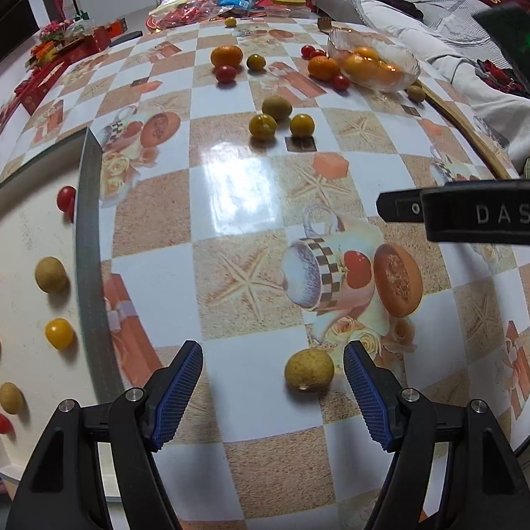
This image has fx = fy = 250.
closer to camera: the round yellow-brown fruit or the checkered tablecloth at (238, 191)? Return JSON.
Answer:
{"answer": "round yellow-brown fruit"}
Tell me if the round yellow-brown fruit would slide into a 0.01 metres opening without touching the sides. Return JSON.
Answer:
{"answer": false}
